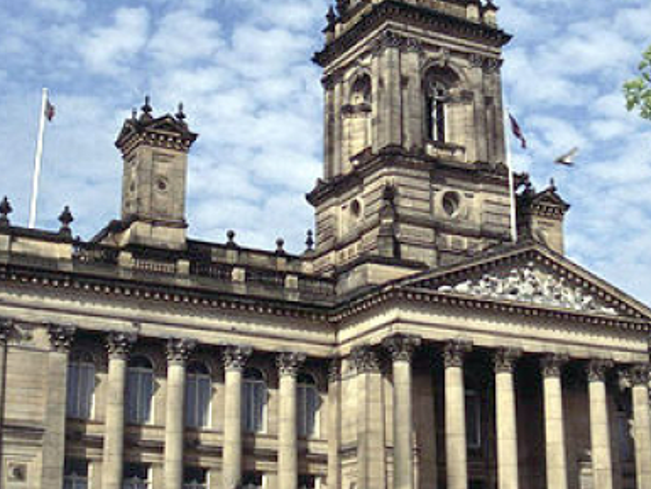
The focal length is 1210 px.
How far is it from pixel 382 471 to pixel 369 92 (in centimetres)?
2097

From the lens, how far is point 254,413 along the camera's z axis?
53510 millimetres

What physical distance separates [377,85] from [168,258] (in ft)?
48.3

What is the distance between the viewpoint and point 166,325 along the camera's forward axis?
167 feet

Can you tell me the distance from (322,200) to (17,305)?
20096 millimetres

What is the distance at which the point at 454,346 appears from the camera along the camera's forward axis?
51.3 meters

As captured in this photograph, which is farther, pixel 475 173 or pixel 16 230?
pixel 475 173

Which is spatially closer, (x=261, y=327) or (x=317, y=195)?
(x=261, y=327)

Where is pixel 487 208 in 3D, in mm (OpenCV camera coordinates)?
(8217, -1803, 61366)

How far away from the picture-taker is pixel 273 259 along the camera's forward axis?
196 ft

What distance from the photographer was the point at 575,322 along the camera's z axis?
5468 centimetres

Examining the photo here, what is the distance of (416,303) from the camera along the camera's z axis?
51.1 m

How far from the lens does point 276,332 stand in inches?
2102

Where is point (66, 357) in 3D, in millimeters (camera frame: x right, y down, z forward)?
(-10335, 4519, 48566)

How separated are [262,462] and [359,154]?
16548 millimetres

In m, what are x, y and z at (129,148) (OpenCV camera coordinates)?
(-9.27, -4.56, 57.15)

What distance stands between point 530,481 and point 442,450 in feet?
16.1

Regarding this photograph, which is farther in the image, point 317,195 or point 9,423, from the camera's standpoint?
point 317,195

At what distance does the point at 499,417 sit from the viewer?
51.7 metres

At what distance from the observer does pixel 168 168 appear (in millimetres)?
56094

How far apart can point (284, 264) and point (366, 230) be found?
4.54 metres
